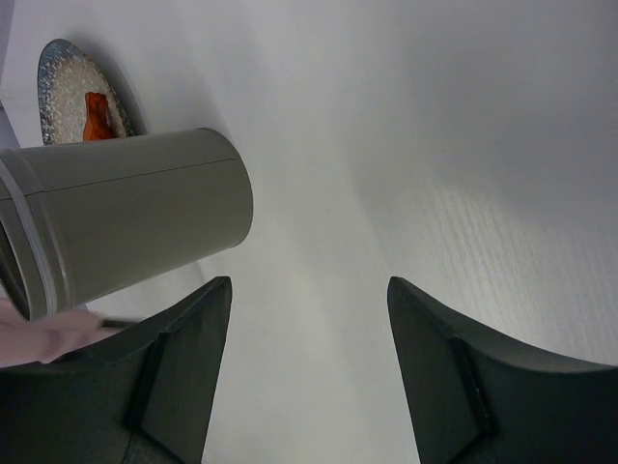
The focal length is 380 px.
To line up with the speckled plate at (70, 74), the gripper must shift left.
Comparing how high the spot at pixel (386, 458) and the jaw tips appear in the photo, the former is lower.
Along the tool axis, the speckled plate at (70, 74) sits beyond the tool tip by 343 millimetres.
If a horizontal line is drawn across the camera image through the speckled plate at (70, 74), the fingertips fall below it.
